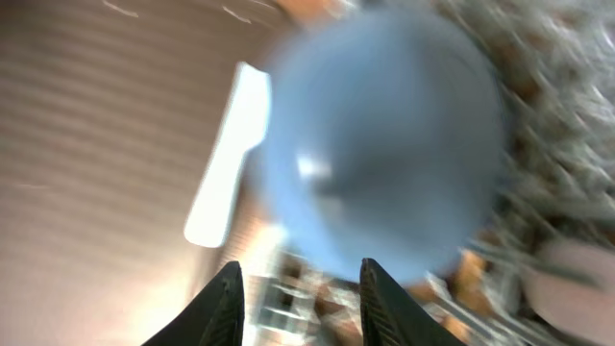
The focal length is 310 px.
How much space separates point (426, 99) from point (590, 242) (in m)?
0.24

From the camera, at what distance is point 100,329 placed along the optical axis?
10.95 inches

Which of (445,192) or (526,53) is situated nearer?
(445,192)

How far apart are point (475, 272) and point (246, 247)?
21.1cm

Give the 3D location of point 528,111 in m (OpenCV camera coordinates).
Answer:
(0.214, -0.057, 0.296)

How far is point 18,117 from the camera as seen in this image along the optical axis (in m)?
0.30

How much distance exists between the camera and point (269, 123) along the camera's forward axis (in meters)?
0.18

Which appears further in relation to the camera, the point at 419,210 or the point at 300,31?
the point at 300,31

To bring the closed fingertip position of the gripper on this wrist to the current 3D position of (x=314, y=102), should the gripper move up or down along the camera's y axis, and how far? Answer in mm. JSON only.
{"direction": "up", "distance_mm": 71}

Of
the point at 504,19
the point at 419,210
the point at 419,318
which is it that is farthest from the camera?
the point at 504,19

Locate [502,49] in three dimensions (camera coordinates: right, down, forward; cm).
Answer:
(19.3, -11.9, 30.2)

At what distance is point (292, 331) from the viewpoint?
27.5cm

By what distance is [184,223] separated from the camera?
0.29 metres

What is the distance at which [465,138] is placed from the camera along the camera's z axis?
0.20 m

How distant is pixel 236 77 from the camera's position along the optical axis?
30.4 centimetres

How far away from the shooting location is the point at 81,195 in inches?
11.43

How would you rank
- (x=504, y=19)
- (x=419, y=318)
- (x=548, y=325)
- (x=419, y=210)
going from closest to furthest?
(x=419, y=318) → (x=419, y=210) → (x=548, y=325) → (x=504, y=19)

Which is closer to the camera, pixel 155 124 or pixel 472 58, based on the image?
pixel 472 58

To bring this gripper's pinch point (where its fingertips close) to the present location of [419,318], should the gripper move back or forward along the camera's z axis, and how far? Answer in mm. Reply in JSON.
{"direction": "back", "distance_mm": 31}

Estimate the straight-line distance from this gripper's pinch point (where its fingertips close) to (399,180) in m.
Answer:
0.10

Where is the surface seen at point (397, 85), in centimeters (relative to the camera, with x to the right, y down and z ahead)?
(5.1, -4.8, 17.2)

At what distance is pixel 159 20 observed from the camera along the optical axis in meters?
0.31

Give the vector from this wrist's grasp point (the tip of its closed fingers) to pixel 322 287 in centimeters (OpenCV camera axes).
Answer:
(1.6, 7.2, 19.0)

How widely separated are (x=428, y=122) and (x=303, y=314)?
0.20 m

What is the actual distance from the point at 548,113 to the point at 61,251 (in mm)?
475

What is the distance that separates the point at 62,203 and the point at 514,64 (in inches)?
17.78

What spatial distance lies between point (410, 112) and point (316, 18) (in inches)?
7.37
